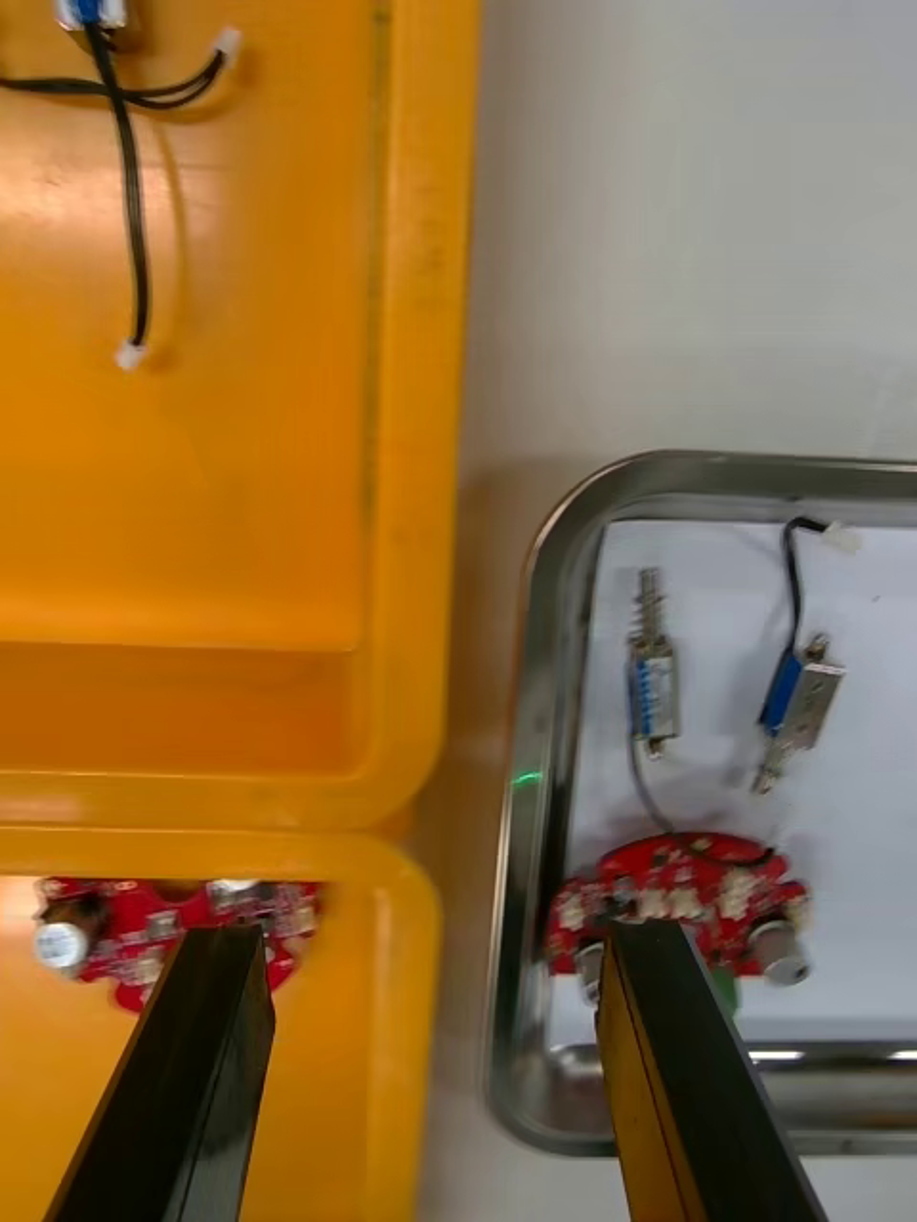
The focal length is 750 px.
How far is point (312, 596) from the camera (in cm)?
23.3
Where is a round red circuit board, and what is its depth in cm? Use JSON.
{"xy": [721, 905], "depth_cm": 25.8}
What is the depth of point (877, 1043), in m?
0.299
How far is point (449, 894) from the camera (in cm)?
27.0
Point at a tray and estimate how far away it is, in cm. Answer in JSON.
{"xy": [841, 1058], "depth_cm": 29.4}
